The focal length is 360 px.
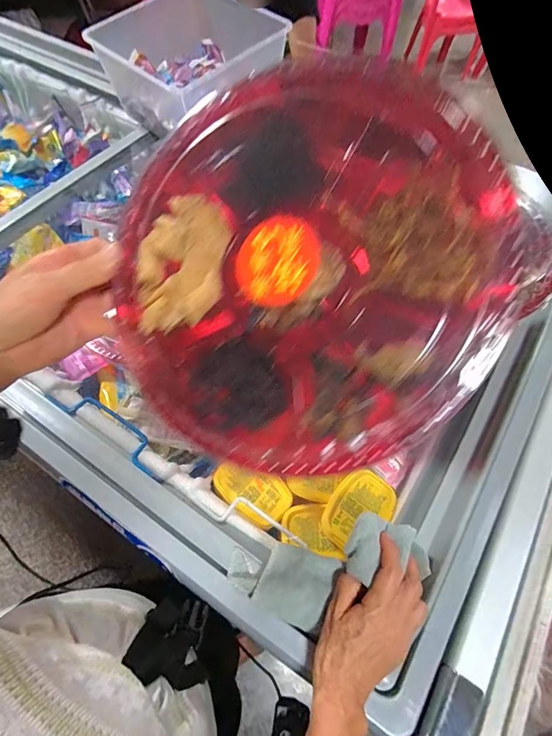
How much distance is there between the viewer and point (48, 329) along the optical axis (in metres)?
0.260

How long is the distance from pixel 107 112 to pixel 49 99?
0.876 ft

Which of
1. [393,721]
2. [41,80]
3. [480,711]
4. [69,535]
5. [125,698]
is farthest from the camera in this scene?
[69,535]

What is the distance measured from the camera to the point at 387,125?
230 mm

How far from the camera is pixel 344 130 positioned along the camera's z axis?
0.765 feet

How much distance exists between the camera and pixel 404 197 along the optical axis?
232mm

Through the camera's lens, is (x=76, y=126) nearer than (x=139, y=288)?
No

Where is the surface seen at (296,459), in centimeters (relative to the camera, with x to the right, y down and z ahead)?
(1.3, 6.1, 23.2)

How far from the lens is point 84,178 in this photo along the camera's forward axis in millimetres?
748

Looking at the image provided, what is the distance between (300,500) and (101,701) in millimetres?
377

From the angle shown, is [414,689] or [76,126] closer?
[414,689]

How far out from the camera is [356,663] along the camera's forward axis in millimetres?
306

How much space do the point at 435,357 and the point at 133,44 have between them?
1.008 m

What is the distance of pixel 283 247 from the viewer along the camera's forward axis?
0.726ft

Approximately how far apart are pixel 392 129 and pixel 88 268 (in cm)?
21.9

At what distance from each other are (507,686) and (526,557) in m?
0.143

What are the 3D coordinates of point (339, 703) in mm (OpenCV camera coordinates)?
(55, 291, 291)

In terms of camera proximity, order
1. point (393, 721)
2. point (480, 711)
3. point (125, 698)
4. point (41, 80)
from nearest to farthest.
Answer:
point (125, 698)
point (393, 721)
point (480, 711)
point (41, 80)

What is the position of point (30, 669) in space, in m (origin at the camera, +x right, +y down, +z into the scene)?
(-0.146, 0.179, 0.194)

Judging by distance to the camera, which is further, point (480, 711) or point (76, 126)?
point (76, 126)

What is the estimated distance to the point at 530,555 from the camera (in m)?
0.448

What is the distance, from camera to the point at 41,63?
1.081 meters

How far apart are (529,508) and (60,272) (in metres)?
0.583
